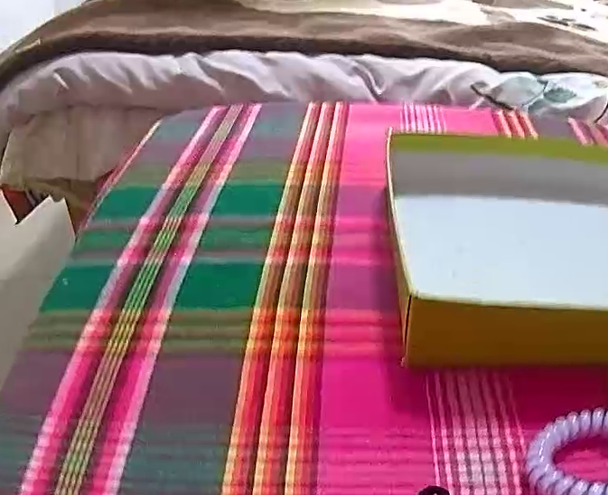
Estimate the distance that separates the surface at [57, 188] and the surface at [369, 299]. Roughly 64.4 centimetres
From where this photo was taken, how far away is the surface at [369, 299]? Roughly 23.8 centimetres
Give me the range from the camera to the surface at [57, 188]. Roughly 74.1 centimetres
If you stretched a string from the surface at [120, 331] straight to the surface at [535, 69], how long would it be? Roughly 69.8 centimetres
